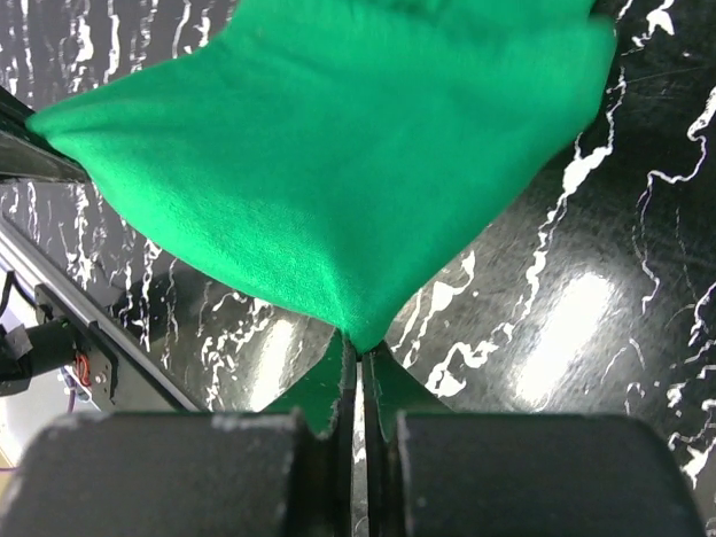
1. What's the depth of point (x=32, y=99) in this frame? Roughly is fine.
542mm
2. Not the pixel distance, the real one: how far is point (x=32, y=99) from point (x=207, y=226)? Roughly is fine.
530mm
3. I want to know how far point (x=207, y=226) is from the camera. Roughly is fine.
174mm
